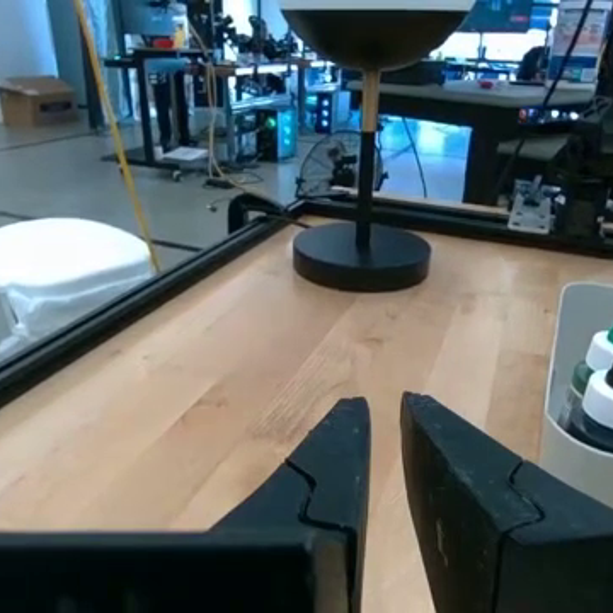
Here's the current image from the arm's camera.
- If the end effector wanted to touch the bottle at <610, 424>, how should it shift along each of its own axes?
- Right by 108 millimeters, down by 69 millimeters, forward by 106 millimeters
